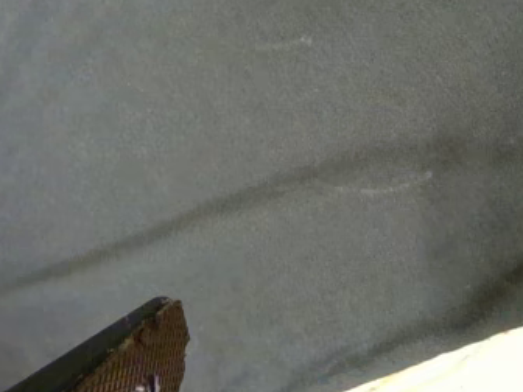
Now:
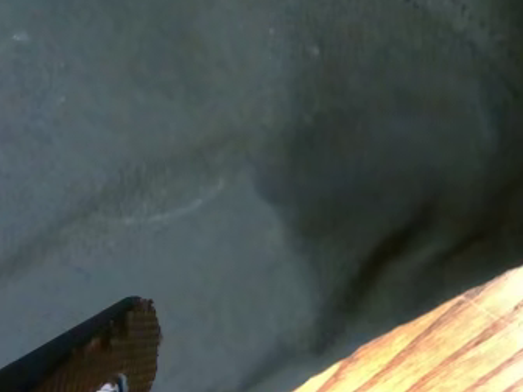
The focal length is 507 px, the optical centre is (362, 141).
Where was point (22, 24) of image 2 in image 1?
[310, 31]
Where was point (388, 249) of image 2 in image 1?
out of view
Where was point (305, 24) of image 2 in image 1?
out of view
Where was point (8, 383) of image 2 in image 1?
on the gripper
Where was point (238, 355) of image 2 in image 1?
[382, 322]
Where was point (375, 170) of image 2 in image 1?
out of view
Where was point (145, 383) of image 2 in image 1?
on the gripper
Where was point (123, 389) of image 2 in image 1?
on the gripper
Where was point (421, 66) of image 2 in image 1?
out of view
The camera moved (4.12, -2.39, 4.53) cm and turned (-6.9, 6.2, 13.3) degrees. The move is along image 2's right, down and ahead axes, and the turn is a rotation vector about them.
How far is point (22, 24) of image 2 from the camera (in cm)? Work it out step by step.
Same point in image 1: (310, 31)
Lens distortion: small
Corrected for the turn = (310, 31) rotated by (6.9, -6.2, -13.3) degrees = (219, -15)
Parallax in x = 219 - 22 = 197 px
Pixels from centre = 219 - 362 = -143 px
Depth = (focal length · move right - pixels from centre · move ahead) / parallax = (507 · 4.12 - (-143) · 4.53) / 197 = (2088.84 - (-647.79)) / 197 = 2736.63 / 197 = 13.9 cm
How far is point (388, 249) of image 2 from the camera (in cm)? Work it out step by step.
Same point in image 1: out of view, so can't triangulate
Estimated depth ≈ 13.4 cm
